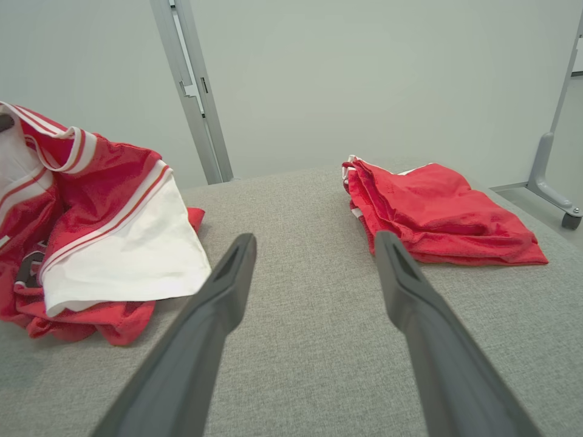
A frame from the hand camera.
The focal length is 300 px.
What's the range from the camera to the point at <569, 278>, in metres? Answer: 0.247 m.
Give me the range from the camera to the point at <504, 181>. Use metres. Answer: 0.941 m.
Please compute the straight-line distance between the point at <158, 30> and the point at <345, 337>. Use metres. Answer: 0.734 m.
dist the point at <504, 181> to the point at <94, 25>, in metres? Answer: 1.198 m.
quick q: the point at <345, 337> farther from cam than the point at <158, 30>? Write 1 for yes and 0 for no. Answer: 0
